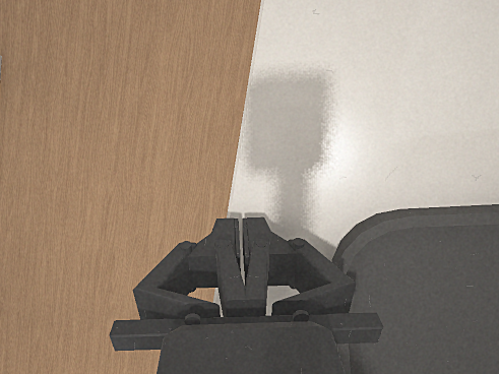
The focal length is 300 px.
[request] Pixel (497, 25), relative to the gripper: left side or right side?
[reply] Right.
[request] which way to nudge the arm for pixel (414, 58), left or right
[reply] Right.
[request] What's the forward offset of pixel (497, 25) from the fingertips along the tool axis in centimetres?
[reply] Roughly 2.1 centimetres.
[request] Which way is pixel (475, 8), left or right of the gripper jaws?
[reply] Right.
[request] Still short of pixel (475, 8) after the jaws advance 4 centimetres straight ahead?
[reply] No.
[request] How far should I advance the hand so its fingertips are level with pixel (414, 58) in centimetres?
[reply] Roughly 2.3 centimetres.
